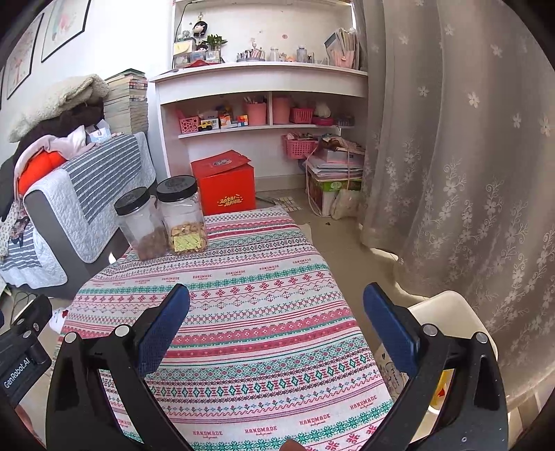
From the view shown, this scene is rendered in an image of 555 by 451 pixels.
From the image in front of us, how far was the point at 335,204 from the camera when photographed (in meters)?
1.108

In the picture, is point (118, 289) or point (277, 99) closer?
point (118, 289)

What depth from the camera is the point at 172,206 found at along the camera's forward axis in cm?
42.0

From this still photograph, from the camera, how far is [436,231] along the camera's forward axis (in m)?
0.517

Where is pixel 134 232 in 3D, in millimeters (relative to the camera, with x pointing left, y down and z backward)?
(342, 14, -425)

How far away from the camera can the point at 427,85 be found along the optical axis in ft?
1.530

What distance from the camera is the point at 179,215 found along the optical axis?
44.0 centimetres

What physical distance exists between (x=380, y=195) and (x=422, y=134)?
30.8cm

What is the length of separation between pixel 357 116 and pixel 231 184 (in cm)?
81.5

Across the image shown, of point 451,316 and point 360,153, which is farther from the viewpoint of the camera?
point 360,153

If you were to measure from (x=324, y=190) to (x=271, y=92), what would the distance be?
605 millimetres

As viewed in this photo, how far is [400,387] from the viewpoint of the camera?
25.7cm

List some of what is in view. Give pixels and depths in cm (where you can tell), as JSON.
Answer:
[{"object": "curtain", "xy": [468, 173]}, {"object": "white bin", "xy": [451, 312], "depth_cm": 35.5}, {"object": "red box", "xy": [224, 184], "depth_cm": 96.2}]

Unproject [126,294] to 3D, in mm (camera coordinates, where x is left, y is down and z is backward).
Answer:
(342, 154, -377)

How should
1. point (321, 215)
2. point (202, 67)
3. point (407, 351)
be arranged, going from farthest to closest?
point (321, 215)
point (202, 67)
point (407, 351)

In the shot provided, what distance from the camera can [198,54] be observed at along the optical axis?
0.788 m

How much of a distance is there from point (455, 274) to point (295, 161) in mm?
1170

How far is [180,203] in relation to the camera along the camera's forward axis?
1.387 ft
